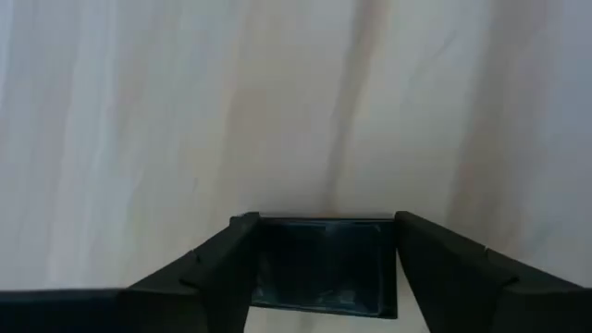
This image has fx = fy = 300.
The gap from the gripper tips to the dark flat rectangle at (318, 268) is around 1.7 cm.
